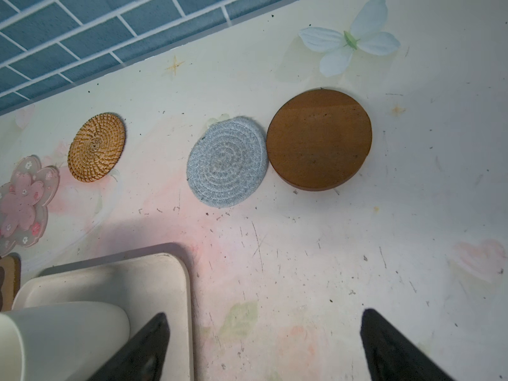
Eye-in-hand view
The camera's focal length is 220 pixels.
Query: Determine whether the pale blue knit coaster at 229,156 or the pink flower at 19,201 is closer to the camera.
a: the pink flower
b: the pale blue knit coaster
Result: b
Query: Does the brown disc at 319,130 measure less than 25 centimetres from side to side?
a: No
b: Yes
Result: b
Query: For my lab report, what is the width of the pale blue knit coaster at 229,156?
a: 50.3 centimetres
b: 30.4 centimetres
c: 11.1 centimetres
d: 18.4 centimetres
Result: c
